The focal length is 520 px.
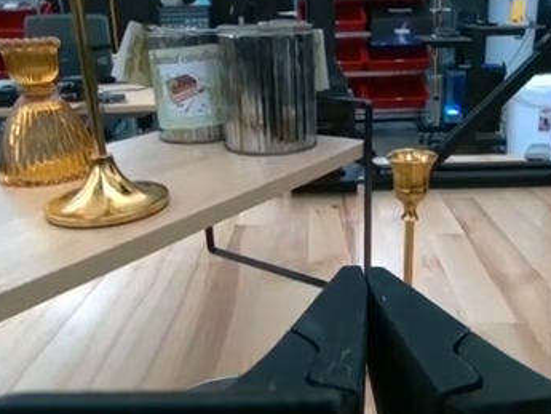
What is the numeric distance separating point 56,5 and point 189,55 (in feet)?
14.736

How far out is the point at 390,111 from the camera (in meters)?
3.688

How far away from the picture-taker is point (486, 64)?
11.262 ft

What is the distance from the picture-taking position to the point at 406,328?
74mm

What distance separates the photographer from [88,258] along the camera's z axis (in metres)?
0.241

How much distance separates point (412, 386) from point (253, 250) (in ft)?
1.694

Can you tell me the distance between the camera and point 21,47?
0.347 meters

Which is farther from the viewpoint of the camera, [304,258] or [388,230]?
[388,230]

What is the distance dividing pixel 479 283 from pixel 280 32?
0.298m

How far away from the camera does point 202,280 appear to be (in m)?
0.524

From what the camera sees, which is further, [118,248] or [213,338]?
[213,338]

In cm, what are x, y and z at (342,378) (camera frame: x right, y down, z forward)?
(0.8, 2.0, 6.1)

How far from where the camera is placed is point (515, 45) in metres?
3.456

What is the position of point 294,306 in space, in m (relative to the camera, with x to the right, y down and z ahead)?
(0.018, 0.089, 0.466)

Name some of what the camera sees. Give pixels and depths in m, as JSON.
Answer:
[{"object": "silver-grey metal cylinder", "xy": [269, 85], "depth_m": 0.380}]

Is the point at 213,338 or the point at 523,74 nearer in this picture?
the point at 213,338

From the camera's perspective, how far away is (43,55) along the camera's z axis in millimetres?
352

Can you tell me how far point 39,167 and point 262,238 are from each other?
29.9 cm
